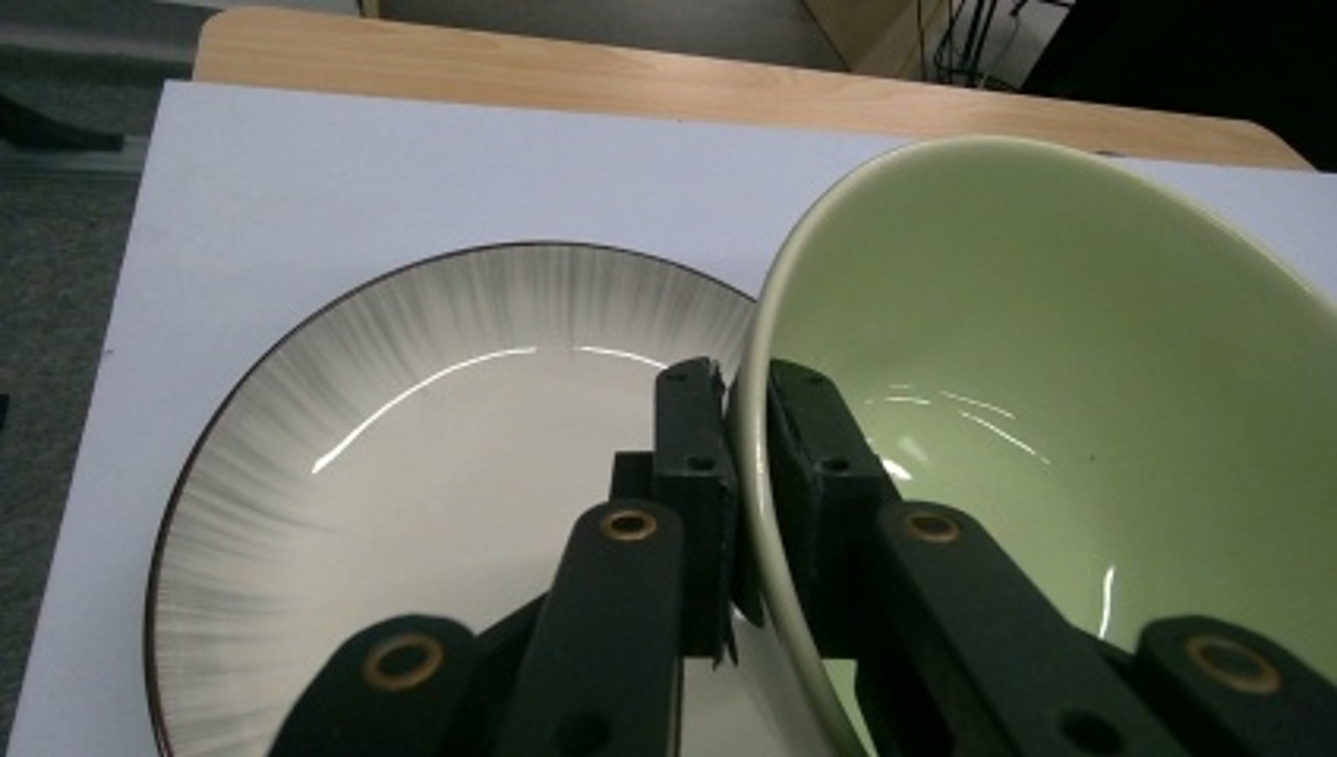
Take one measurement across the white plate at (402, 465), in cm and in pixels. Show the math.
Physical size ≈ 16.3 cm
Opposite edges: (148, 612), (722, 288)
Apparent size = √((722 - 148)² + (612 - 288)²) = 659 px
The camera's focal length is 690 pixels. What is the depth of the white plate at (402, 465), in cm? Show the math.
Distance = focal length · physical size / apparent size = 690 · 16.3 / 659 = 17.1 cm
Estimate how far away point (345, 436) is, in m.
0.177
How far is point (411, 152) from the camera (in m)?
0.263
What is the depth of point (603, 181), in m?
0.283
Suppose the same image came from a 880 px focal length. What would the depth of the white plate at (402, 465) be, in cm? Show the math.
Distance = focal length · physical size / apparent size = 880 · 16.3 / 659 = 21.8 cm
